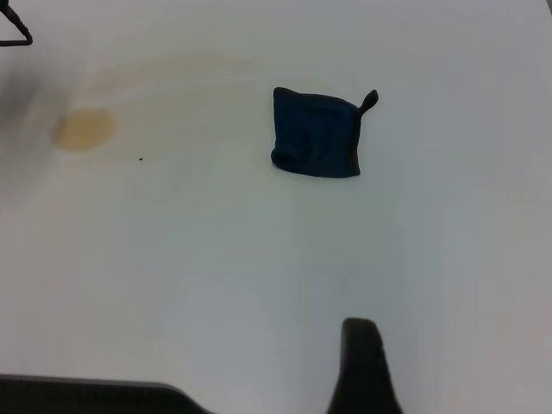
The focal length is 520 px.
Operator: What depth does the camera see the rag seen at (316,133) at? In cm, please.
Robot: 60.3
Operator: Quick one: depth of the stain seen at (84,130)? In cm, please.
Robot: 61.6
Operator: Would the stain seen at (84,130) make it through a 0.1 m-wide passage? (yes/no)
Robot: Yes
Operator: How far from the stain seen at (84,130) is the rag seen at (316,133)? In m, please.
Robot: 0.269
